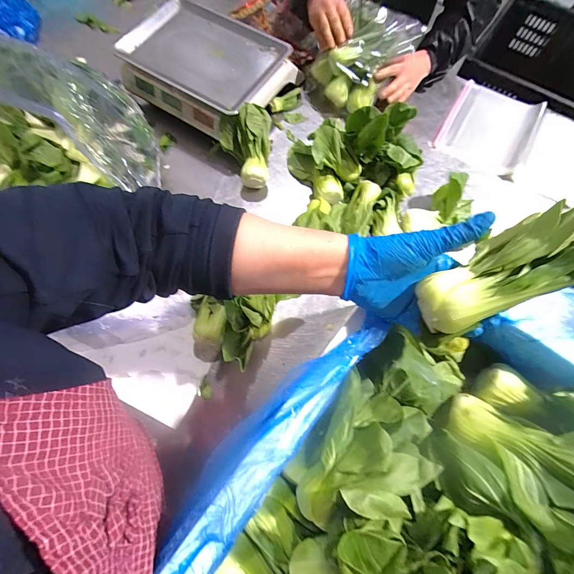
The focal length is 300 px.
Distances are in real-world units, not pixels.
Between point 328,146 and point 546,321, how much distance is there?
0.489 m

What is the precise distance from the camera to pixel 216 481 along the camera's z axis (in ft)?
0.973

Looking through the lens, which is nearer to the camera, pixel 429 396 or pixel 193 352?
pixel 429 396

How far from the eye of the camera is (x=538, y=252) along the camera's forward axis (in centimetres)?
24.4

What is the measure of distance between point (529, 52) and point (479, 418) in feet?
4.429

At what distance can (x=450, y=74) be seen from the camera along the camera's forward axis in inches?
32.03

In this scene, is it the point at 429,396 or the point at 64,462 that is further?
the point at 429,396

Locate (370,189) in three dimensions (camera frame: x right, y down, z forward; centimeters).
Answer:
(17.5, -20.6, 63.8)

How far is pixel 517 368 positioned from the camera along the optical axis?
0.361m

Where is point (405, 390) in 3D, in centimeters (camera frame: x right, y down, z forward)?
(13.5, 11.8, 34.6)

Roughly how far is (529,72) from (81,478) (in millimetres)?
1617

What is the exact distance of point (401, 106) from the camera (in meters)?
0.595

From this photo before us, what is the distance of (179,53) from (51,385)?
0.754 metres

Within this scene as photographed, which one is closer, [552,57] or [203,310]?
[203,310]

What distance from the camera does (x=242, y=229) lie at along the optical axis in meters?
0.291

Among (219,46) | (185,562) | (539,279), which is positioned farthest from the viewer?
(219,46)

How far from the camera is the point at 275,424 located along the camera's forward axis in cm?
30.1

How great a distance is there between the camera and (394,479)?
0.879 feet

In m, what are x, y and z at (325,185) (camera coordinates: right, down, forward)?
(0.083, -0.218, 0.655)

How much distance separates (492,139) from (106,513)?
0.951m

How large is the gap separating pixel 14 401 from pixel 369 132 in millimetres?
643

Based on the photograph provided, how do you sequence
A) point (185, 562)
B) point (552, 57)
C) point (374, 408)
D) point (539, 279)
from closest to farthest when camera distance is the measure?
1. point (539, 279)
2. point (185, 562)
3. point (374, 408)
4. point (552, 57)

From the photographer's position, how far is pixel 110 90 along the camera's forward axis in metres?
0.615
